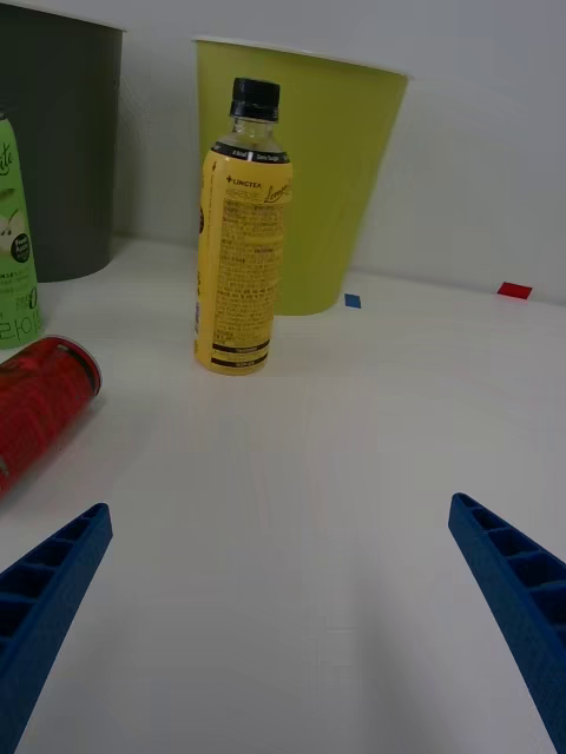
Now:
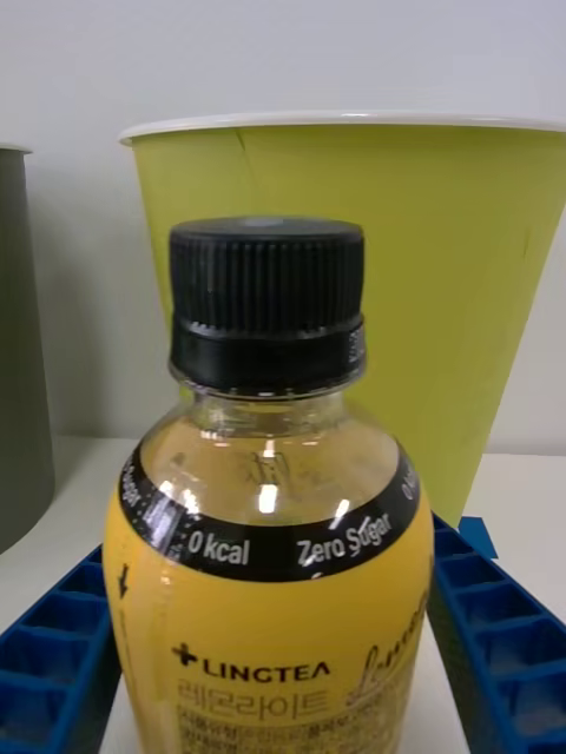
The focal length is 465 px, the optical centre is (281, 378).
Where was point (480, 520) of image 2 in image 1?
[359, 296]
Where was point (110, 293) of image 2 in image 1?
[151, 136]
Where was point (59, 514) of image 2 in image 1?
[117, 266]
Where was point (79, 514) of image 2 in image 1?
[129, 267]
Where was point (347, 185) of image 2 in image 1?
[292, 78]
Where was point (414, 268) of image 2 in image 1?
[317, 118]
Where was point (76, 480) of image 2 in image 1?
[122, 254]
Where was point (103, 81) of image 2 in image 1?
out of view
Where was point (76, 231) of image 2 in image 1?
[135, 89]
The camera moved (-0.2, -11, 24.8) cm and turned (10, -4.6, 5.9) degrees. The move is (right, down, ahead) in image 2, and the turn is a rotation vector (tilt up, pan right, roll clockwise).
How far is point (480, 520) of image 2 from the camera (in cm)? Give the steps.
Same point in image 1: (359, 296)
Lens distortion: small
Corrected for the turn = (359, 296) rotated by (-10, 4.6, -5.9) degrees = (392, 368)
Shift in y = 368 - 520 = -152 px
Pixels from centre = 368 - 378 = -10 px
Depth = (focal length * move down - pixels from centre * move ahead) / shift = (465 * (-11) - (-10) * 24.8) / (-152) = (-5115 - (-248)) / (-152) = -4867 / (-152) = 32.0 cm
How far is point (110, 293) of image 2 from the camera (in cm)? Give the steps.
Same point in image 1: (151, 136)
Lens distortion: small
Corrected for the turn = (151, 136) rotated by (-10, 4.6, -5.9) degrees = (180, 246)
Shift in x = 180 - 110 = 70 px
Pixels from centre = 180 - 281 = -101 px
Depth = (focal length * move right - pixels from centre * move ahead) / shift = (465 * (-0.2) - (-101) * 24.8) / 70 = (-93 - (-2504.8)) / 70 = 2411.8 / 70 = 34.5 cm
